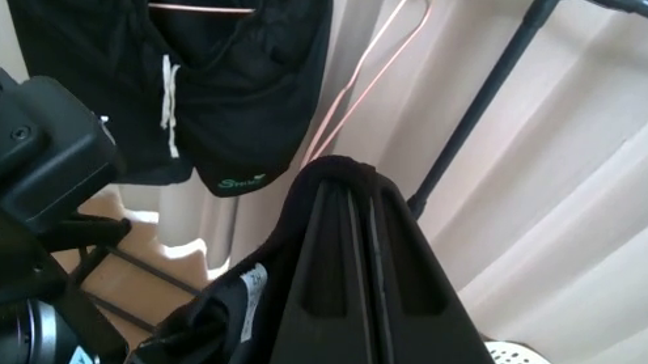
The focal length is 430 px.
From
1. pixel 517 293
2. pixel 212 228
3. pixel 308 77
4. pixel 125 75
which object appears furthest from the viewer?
pixel 212 228

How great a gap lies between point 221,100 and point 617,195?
2.274 feet

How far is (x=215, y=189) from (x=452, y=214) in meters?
0.522

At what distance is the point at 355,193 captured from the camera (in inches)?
4.08

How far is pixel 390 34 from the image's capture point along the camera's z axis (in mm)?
697

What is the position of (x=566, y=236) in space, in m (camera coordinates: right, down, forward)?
(0.481, 0.108, 0.836)

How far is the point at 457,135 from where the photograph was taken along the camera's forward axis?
0.543 meters

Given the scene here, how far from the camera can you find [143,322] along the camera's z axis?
1.217m

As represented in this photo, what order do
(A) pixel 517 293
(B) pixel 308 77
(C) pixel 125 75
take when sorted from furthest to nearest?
(A) pixel 517 293, (B) pixel 308 77, (C) pixel 125 75

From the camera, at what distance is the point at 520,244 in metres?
0.862

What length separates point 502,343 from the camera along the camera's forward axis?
1.124 metres

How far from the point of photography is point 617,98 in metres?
0.641

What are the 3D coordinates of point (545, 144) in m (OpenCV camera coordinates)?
(0.392, -0.066, 0.754)

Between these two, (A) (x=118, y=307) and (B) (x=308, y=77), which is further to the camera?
(A) (x=118, y=307)

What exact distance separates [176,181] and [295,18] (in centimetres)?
36.3

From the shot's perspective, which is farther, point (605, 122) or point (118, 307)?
point (118, 307)

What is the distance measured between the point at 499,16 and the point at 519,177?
1.041ft

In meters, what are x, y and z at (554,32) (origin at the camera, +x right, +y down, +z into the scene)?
(0.329, -0.214, 0.613)

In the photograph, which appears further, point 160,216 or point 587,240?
point 160,216

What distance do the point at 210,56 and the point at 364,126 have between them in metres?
0.332

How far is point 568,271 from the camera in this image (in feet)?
2.873

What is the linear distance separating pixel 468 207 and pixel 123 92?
71.1 centimetres

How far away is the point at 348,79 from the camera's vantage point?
0.776 metres
